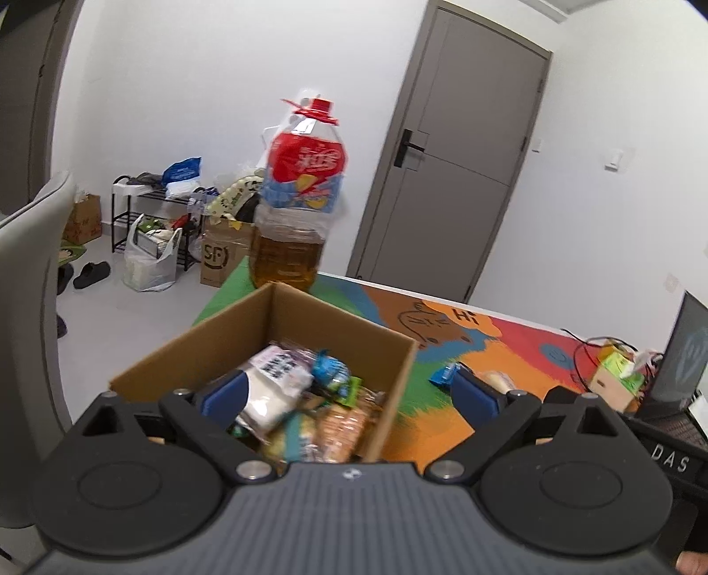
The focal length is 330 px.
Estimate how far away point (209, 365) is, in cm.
25.0
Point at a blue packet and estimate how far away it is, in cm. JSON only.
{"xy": [443, 375], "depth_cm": 40.1}
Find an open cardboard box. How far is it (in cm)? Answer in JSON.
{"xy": [345, 336], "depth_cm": 31.0}
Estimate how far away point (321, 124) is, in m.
0.406
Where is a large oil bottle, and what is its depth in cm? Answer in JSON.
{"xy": [301, 198], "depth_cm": 43.6}
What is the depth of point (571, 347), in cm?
62.2
